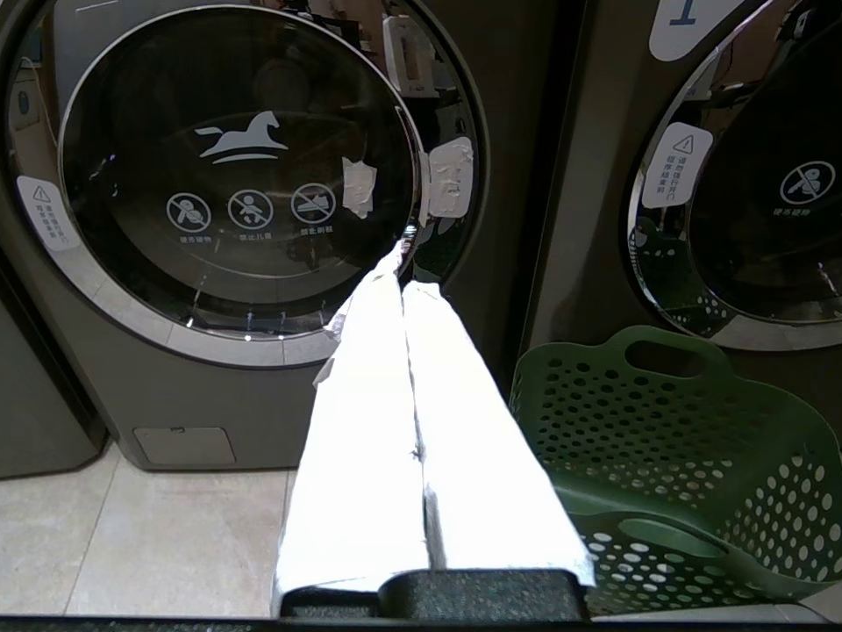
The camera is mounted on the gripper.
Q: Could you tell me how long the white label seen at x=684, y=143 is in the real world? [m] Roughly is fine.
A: I'd guess 0.09 m.
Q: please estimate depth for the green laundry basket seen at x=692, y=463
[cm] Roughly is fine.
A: 87 cm or so.
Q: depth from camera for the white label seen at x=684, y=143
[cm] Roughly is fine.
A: Looks like 61 cm.
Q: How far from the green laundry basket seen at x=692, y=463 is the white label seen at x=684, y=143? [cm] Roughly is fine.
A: I'd say 51 cm.
